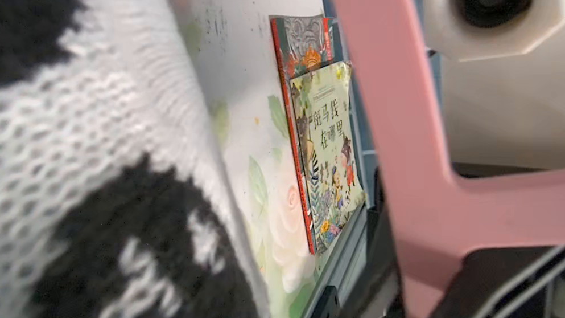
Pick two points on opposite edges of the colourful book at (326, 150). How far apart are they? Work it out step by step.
True size ≈ 18.6 cm
Edges: (318, 69), (336, 235)
Size in pixels = √((336 - 318)² + (235 - 69)²) = 167 px
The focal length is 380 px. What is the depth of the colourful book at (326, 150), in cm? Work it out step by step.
Distance from the camera = focal length · true size / size in pixels = 380 · 18.6 / 167 = 42.3 cm
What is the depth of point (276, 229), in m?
0.349
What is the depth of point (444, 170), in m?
0.093
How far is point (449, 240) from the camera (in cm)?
9.9
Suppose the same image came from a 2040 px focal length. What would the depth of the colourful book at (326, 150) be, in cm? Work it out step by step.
Distance from the camera = focal length · true size / size in pixels = 2040 · 18.6 / 167 = 227.2 cm
